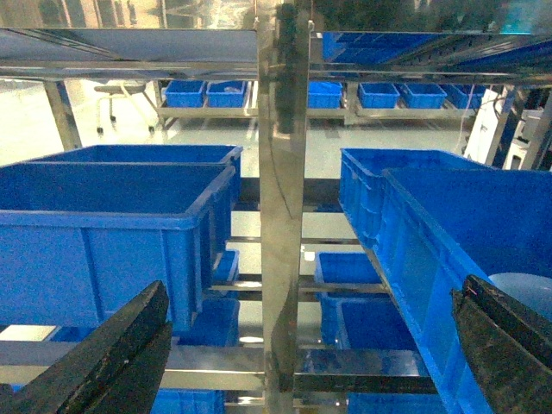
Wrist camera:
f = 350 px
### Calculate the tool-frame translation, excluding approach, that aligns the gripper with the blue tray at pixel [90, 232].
9.4 in to the left, then 6.4 in down.

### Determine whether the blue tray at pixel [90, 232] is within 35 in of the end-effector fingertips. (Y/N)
Y.

